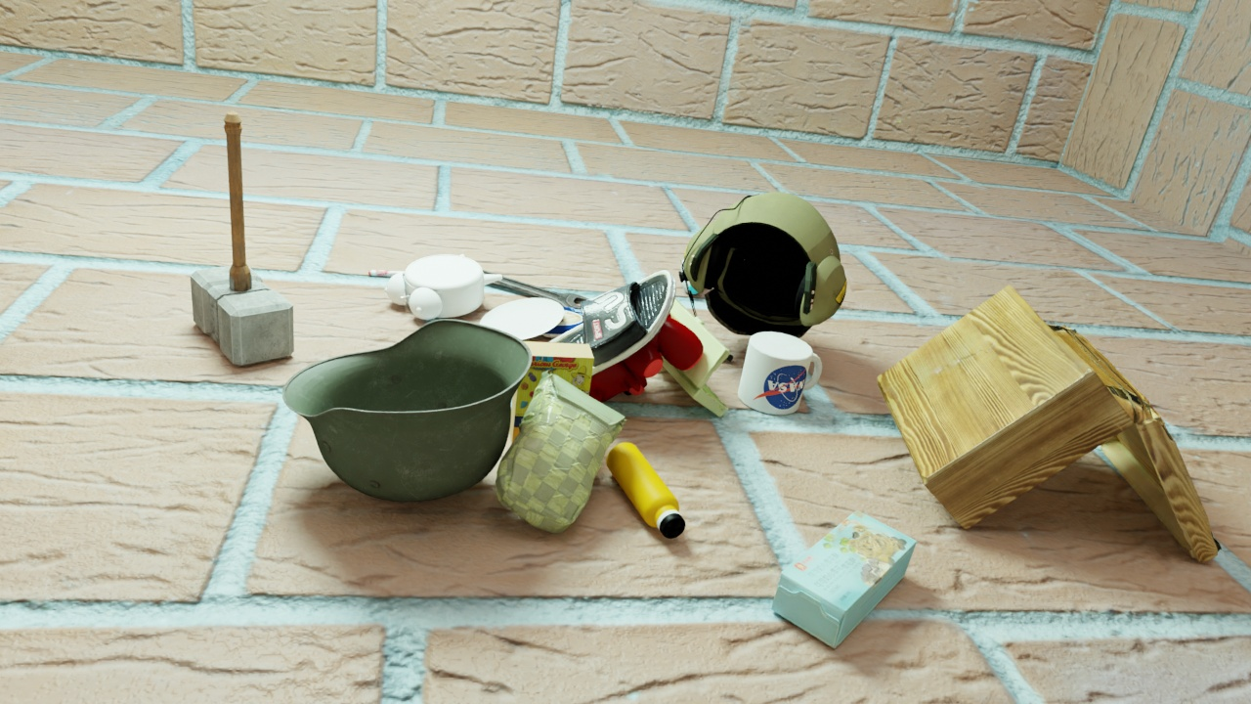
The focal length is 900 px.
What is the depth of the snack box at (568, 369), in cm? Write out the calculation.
Opposite edges: (586, 344), (514, 437)
Real span parallel to the image plane ≈ 14.5 cm
Apparent span = √((586 − 514)² + (437 − 344)²) = 118 px
Distance = focal length × real span ÷ apparent span = 900 × 14.5 ÷ 118 = 110.6 cm
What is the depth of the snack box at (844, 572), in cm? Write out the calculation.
Opposite edges: (889, 525), (795, 625)
Real span parallel to the image plane ≈ 14.2 cm
Apparent span = √((889 − 795)² + (625 − 525)²) = 137 px
Distance = focal length × real span ÷ apparent span = 900 × 14.2 ÷ 137 = 93.3 cm
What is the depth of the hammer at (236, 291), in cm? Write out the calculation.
Opposite edges: (225, 118), (291, 356)
Real span parallel to the image plane ≈ 32.8 cm
Apparent span = √((291 − 225)² + (356 − 118)²) = 247 px
Distance = focal length × real span ÷ apparent span = 900 × 32.8 ÷ 247 = 119.5 cm
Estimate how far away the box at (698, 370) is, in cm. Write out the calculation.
Opposite edges: (676, 300), (721, 416)
Real span parallel to the image plane ≈ 18.0 cm
Apparent span = √((721 − 676)² + (416 − 300)²) = 124 px
Distance = focal length × real span ÷ apparent span = 900 × 18.0 ÷ 124 = 130.6 cm
